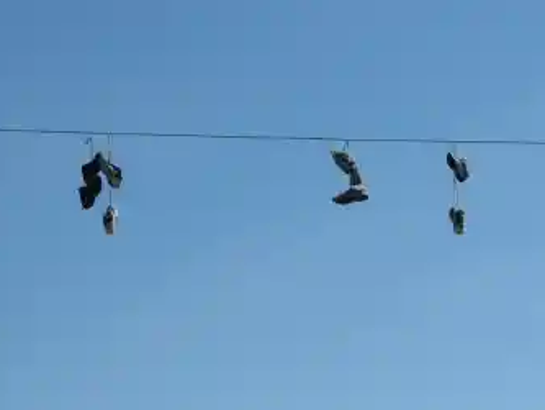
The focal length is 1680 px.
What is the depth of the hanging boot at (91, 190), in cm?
1707.8
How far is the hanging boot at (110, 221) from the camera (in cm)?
1778.1
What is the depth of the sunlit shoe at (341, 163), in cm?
1742.2
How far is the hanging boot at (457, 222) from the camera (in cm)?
1785.9
